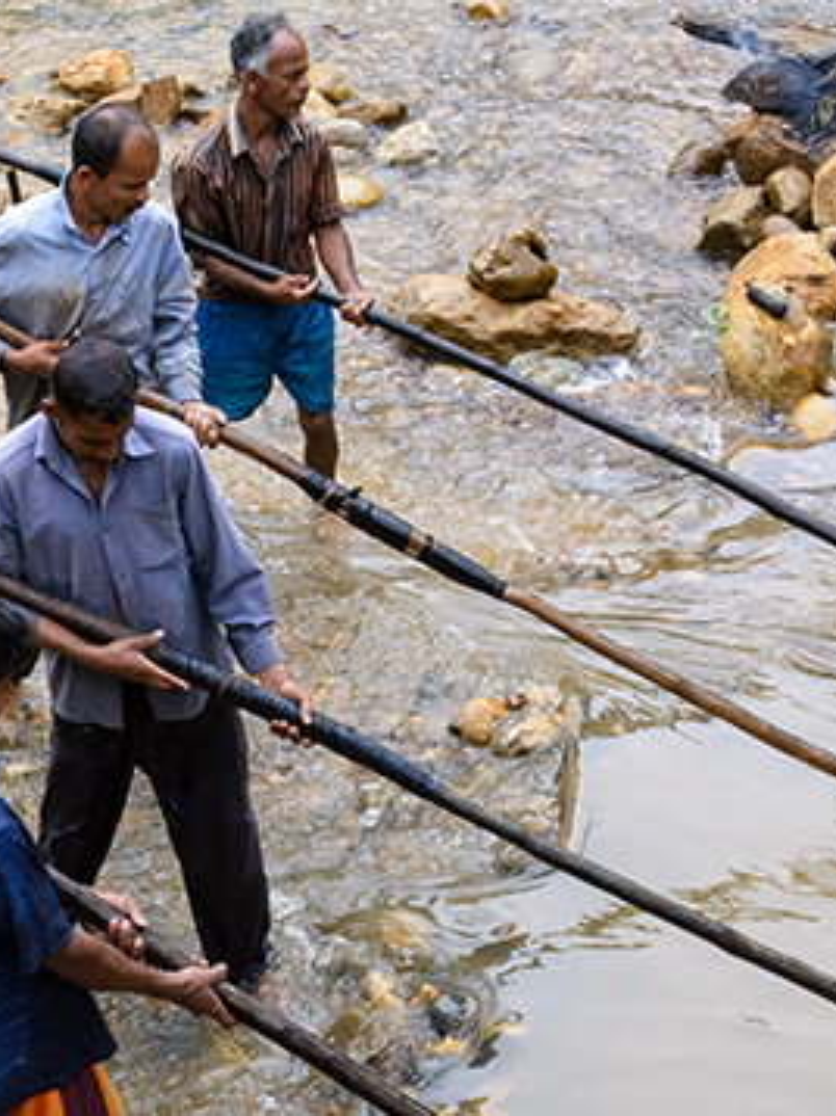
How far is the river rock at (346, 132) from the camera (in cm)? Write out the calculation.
Endpoints: (317, 128), (369, 137)
Physical span: about 27.8 cm
Apparent span = sqrt((369 - 317)^2 + (137 - 128)^2) = 53 px
Focal length: about 1510 px
Distance = focal length * physical span / apparent span = 1510 * 27.8 / 53 = 792.0 cm
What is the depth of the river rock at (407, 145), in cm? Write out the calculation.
Endpoints: (375, 150), (438, 149)
Physical span: about 32.4 cm
Apparent span = sqrt((438 - 375)^2 + (150 - 149)^2) = 63 px
Distance = focal length * physical span / apparent span = 1510 * 32.4 / 63 = 776.6 cm
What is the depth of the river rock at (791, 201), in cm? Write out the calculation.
Endpoints: (795, 166), (795, 223)
Physical span: about 25.7 cm
Apparent span = 223 - 166 = 57 px
Distance = focal length * physical span / apparent span = 1510 * 25.7 / 57 = 680.8 cm
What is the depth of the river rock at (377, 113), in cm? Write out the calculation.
Endpoints: (339, 106), (408, 113)
Physical span: about 37.2 cm
Apparent span = sqrt((408 - 339)^2 + (113 - 106)^2) = 69 px
Distance = focal length * physical span / apparent span = 1510 * 37.2 / 69 = 814.1 cm
